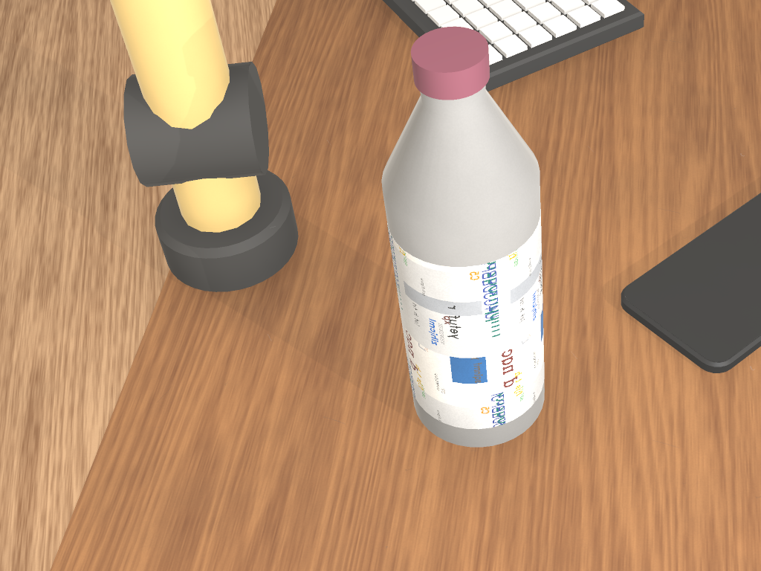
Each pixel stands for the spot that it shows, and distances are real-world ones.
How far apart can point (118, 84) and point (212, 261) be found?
23.5 centimetres

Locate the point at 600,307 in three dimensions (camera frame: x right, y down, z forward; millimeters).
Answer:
(119, 12, 653)

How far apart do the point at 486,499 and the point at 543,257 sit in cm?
16.4

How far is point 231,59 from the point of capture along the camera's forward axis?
0.85 m

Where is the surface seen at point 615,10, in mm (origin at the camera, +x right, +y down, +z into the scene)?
(157, -184, 811)

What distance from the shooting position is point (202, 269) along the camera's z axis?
0.68 m

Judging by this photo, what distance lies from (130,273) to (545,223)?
9.63 inches

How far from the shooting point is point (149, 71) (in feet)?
1.95

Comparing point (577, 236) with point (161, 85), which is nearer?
point (161, 85)

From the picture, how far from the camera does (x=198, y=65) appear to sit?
1.954ft

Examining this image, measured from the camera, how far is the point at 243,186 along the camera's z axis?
66.4cm

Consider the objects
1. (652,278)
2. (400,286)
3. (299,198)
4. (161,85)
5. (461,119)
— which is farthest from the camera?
(299,198)

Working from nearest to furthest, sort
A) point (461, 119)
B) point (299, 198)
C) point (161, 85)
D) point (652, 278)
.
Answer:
point (461, 119), point (161, 85), point (652, 278), point (299, 198)

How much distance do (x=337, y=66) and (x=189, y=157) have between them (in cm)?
22.9

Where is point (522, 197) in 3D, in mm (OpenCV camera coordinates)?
(58, -36, 497)

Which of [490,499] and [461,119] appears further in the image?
[490,499]

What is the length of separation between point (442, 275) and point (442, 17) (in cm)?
36.2

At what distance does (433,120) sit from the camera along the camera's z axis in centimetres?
47.9

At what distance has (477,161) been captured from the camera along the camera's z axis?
19.00 inches

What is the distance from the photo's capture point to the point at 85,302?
70.0 cm

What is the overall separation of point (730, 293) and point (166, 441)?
30.4 cm

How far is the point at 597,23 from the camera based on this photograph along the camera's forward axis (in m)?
0.81
